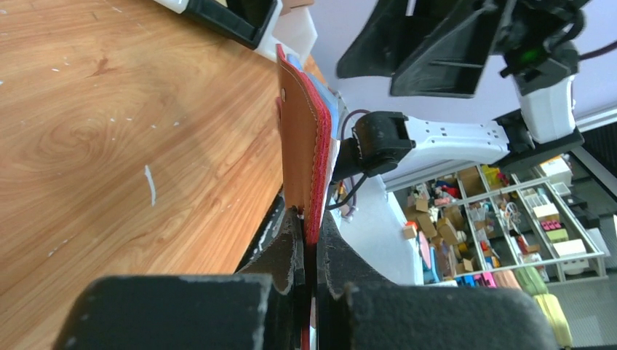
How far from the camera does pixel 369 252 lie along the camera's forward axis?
0.614 metres

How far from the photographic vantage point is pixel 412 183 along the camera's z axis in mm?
854

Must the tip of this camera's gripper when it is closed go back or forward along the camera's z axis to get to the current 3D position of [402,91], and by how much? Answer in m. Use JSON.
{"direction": "forward", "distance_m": 0.068}

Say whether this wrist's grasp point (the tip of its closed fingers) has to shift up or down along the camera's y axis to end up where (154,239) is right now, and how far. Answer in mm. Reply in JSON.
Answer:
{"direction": "down", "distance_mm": 29}

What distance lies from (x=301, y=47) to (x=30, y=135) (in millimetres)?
396

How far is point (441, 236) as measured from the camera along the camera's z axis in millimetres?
4209

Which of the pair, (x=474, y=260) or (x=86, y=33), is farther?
(x=474, y=260)

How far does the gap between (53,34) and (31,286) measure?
17.1 cm

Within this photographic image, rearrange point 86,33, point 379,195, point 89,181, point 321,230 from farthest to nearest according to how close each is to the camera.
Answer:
point 379,195 > point 86,33 > point 89,181 > point 321,230

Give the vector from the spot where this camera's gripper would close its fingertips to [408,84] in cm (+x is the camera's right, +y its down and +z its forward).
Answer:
(6.7, -8.2, 6.8)

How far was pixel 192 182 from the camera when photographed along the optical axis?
28.9 cm

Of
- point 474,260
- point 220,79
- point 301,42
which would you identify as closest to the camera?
point 220,79

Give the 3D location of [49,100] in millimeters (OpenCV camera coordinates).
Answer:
(-175, -51, 205)

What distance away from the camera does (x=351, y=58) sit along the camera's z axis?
0.823 feet

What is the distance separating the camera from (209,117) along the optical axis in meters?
0.338

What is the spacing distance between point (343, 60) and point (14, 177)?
22.5 centimetres

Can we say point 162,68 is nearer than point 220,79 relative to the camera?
Yes

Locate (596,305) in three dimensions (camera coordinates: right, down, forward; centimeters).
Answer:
(321.6, 145.0, 354.3)

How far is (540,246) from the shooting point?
12.621 ft

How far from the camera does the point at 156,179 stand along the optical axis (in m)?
0.257

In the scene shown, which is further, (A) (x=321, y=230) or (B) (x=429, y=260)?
(B) (x=429, y=260)

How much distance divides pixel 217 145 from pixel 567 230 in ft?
15.540

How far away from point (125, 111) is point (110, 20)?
3.39 inches

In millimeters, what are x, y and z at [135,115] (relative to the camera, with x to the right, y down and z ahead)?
(-148, -52, 259)

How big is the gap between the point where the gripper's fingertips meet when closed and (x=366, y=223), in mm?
519

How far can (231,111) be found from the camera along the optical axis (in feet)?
1.230
